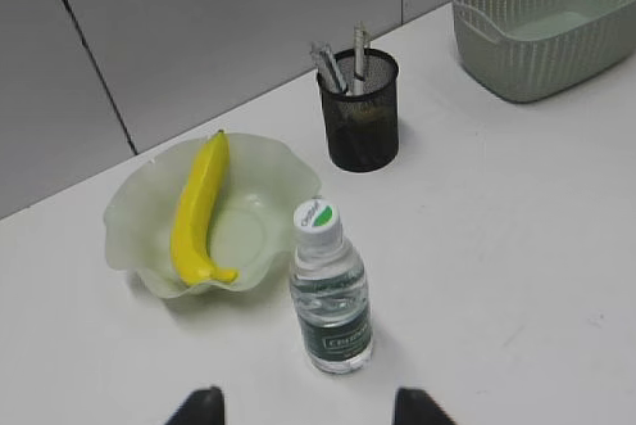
The width of the bottle is 5.6 cm.
The distance between the camera and the pen holder comes out to 63.9 cm.
The real-world distance between the pen holder at pixel (360, 121) and the bottle at pixel (330, 286) is approximately 25.4 cm.
